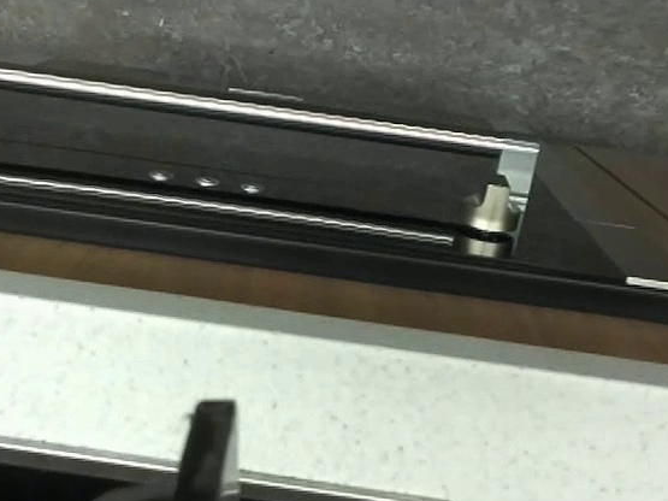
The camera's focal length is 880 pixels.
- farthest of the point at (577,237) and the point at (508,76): the point at (508,76)
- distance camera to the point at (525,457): 0.377 meters
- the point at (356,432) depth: 0.375 meters
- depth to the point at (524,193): 0.624 meters
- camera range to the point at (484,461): 0.378 meters
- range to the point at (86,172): 0.560 meters
